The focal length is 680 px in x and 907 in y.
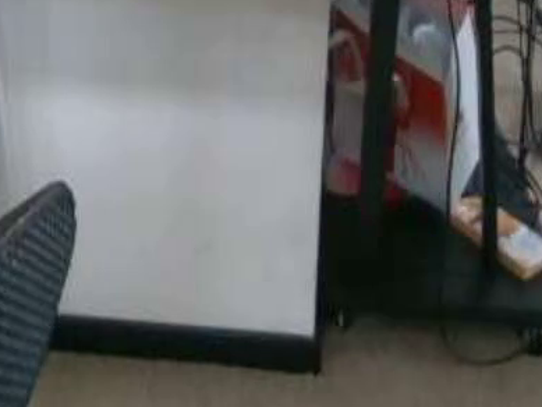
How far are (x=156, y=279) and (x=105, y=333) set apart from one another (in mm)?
110

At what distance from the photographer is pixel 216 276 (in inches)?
40.74

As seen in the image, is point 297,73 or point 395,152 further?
point 395,152

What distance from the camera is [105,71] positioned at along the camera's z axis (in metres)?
0.917

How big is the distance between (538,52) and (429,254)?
1.156 m

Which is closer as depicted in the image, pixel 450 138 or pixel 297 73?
pixel 297 73

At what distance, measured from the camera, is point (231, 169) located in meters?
0.965

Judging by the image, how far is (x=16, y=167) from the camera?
98.1cm

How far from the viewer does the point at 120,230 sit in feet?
3.320

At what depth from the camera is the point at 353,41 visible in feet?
3.728

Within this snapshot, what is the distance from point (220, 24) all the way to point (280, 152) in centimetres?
16.0

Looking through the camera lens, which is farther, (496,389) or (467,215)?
(467,215)

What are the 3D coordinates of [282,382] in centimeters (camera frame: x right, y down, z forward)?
(2.0, 20.4, 106.6)

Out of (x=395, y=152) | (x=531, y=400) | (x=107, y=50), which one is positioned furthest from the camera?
(x=395, y=152)

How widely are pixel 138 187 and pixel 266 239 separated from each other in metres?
0.193

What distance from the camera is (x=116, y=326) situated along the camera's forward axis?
1069mm

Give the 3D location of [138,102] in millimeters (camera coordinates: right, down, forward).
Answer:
(-178, -103, 933)

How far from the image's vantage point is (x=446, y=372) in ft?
3.600

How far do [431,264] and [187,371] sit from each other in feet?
1.399

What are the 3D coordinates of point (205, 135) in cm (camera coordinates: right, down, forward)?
(-8.8, -7.0, 94.7)

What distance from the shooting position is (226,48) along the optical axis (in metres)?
0.897

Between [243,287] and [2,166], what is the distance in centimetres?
36.4

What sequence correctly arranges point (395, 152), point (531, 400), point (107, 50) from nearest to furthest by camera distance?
1. point (107, 50)
2. point (531, 400)
3. point (395, 152)
